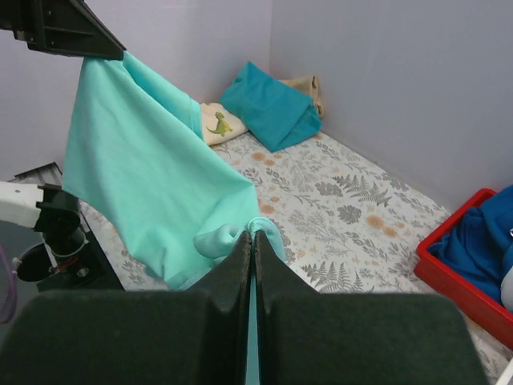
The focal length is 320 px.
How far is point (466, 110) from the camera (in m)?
0.674
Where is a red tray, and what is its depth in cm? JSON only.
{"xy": [489, 314], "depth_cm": 52.1}
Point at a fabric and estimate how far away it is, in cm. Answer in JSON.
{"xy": [280, 115], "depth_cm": 91.9}
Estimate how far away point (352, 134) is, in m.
0.941
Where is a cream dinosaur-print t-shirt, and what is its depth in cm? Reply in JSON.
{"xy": [221, 126], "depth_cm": 91.3}
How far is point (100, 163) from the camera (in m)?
0.343
